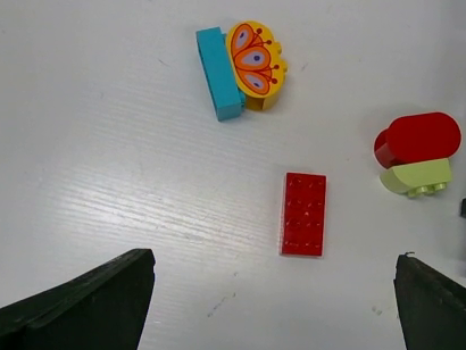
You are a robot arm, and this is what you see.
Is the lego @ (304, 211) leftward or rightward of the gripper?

right

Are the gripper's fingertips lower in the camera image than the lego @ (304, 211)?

yes

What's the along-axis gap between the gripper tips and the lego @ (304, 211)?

0.14m

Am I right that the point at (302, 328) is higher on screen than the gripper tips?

no

